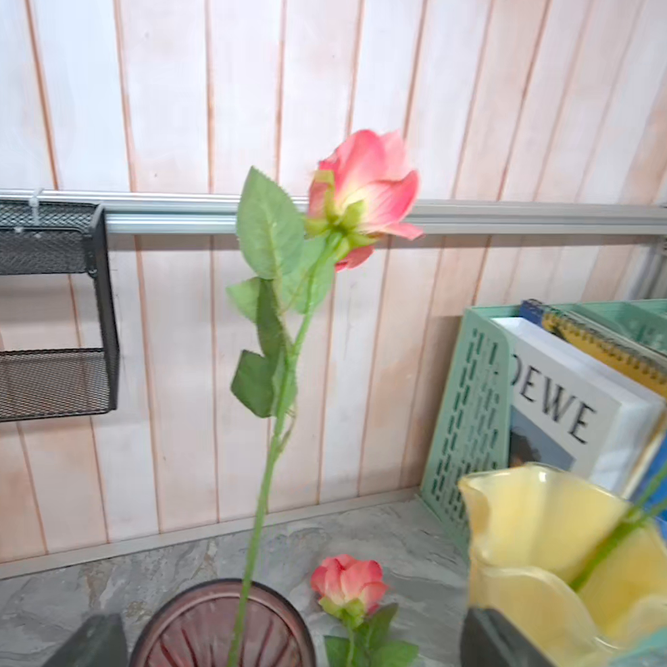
Poking the purple vase so it moves away from the image's vertical centre line: right or left side?
Right.

Looking through the wrist camera, on which side of the gripper would you not find the purple vase: right or left?
Right.

